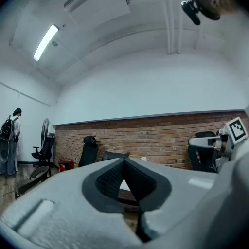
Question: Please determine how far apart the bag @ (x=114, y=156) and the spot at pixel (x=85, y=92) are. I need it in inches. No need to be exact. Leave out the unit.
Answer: 62

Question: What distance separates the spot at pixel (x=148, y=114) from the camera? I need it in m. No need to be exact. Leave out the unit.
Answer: 0.93

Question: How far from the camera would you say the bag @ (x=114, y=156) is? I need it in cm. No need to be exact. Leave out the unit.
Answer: 78

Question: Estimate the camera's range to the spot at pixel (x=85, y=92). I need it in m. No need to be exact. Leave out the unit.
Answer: 1.52

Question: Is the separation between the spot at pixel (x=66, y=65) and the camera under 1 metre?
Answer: no

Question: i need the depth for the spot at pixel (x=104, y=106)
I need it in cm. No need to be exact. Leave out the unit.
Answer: 120

